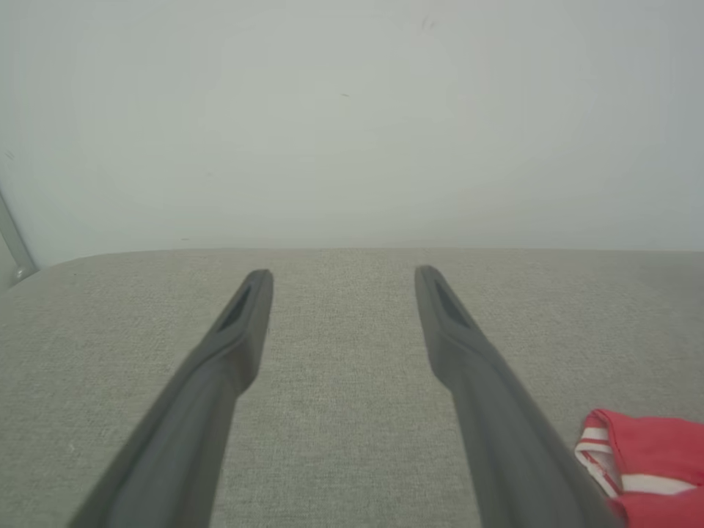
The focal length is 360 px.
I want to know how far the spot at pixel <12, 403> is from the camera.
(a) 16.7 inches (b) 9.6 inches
b
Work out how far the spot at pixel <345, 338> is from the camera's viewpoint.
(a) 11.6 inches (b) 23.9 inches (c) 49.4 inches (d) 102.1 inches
a
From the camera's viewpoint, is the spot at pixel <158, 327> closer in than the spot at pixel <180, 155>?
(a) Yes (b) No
a
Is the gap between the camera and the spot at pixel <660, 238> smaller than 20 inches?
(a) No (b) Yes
a
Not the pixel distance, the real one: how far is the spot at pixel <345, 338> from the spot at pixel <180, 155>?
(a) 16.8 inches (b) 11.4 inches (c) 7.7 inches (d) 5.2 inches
a
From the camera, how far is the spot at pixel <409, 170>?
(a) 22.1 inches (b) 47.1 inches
a
